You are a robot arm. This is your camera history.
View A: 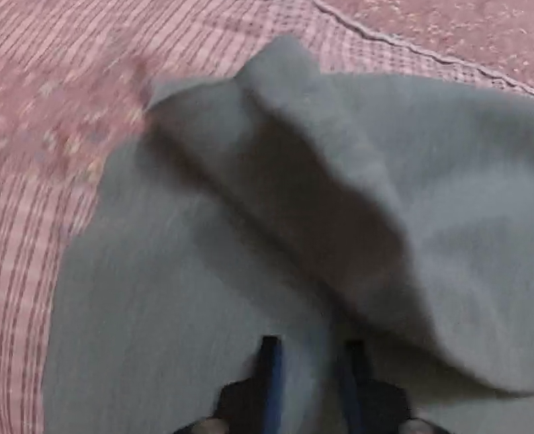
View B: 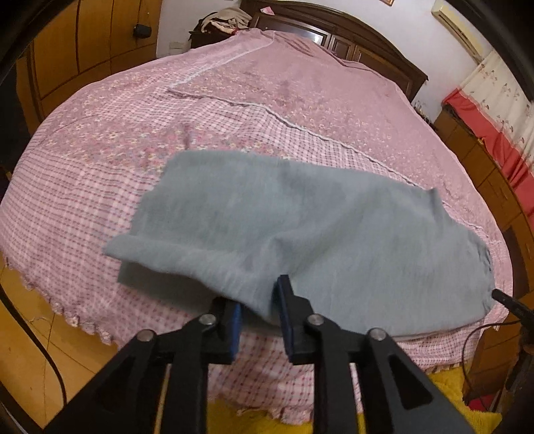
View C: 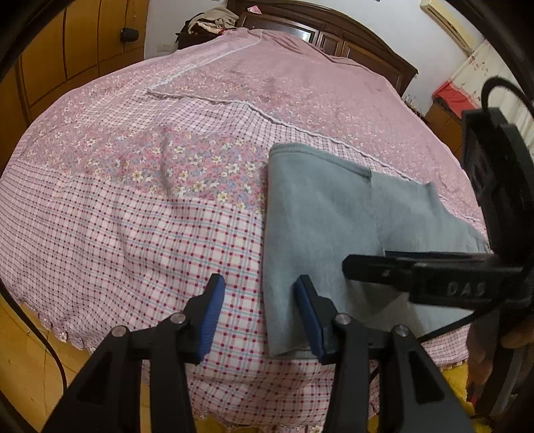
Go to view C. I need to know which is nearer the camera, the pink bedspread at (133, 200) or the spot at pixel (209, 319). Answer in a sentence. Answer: The spot at pixel (209, 319) is closer.
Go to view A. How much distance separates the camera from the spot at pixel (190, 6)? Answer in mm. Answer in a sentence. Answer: That's 220 millimeters.
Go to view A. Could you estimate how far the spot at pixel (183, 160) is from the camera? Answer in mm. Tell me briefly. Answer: Around 161 millimeters.
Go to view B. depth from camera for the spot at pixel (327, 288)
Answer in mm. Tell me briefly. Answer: Around 142 millimeters.
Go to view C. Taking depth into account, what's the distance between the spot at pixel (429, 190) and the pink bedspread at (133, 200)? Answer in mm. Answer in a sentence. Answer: It's about 376 millimeters.
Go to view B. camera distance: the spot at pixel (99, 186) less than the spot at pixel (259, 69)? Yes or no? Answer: Yes.
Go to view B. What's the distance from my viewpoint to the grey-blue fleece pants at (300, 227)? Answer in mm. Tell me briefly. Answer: About 157 millimeters.
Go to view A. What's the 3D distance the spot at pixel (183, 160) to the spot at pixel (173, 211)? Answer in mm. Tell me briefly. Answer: ~22 millimeters
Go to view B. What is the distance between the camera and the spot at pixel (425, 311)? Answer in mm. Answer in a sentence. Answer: The depth is 160 millimeters.
